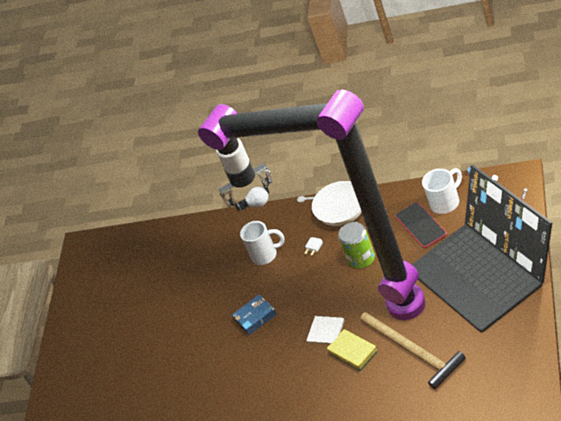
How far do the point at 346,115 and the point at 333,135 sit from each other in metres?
0.062

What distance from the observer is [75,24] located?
6013 mm

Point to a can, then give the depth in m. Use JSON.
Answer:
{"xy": [356, 245], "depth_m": 3.695}

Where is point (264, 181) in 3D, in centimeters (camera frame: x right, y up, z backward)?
(-4.1, 7.2, -360.6)

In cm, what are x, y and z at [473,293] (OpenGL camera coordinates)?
(48.6, -20.8, -358.6)

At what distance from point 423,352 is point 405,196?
1.841ft

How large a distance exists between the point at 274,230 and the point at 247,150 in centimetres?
137.4

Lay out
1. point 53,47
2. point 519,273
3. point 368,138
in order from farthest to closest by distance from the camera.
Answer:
point 53,47, point 368,138, point 519,273

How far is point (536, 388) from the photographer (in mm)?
3356

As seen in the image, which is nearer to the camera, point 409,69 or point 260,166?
point 260,166

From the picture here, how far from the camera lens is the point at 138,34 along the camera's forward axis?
5841mm

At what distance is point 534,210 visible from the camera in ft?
11.418

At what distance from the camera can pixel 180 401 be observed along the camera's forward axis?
364.0 centimetres

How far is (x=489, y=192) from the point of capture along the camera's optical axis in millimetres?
3611

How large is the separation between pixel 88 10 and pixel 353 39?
1.281 m

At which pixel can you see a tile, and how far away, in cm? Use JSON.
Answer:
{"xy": [325, 330], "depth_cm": 364.8}

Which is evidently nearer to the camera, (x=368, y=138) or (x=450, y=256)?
(x=450, y=256)

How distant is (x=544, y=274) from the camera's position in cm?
353.4

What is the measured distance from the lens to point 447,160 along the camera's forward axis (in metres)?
4.849
